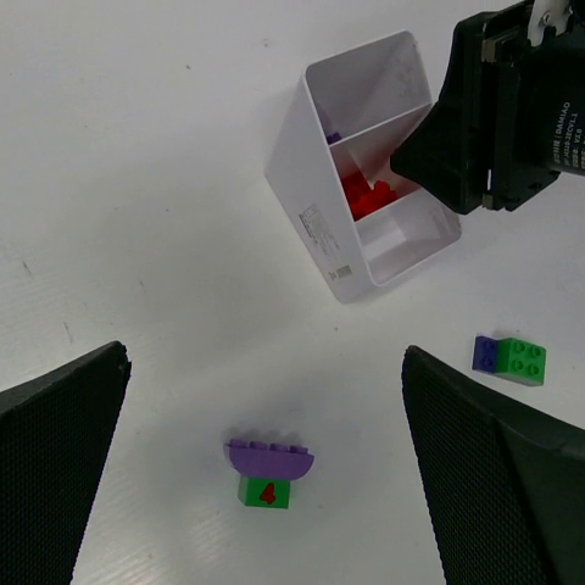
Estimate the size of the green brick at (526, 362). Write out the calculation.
Physical span ≈ 4.2 cm
Edge pixels: (497, 358), (544, 365)
Span in the image = sqrt((544 - 497)^2 + (365 - 358)^2) = 48 px
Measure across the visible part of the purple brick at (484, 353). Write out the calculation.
Physical span ≈ 3.2 cm
Edge pixels: (483, 371), (487, 336)
Span in the image = sqrt((487 - 483)^2 + (371 - 336)^2) = 35 px
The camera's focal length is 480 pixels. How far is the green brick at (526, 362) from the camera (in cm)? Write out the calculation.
Distance from the camera = focal length * physical span / span in the image = 480 * 4.2 / 48 = 42.0 cm
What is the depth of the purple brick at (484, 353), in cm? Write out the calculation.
Distance from the camera = focal length * physical span / span in the image = 480 * 3.2 / 35 = 43.9 cm
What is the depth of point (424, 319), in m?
0.430
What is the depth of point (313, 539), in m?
0.366
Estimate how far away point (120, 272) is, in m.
0.374
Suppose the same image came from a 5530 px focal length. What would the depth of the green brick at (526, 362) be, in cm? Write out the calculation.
Distance from the camera = focal length * physical span / span in the image = 5530 * 4.2 / 48 = 483.9 cm
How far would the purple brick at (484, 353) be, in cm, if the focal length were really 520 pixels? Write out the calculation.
Distance from the camera = focal length * physical span / span in the image = 520 * 3.2 / 35 = 47.5 cm
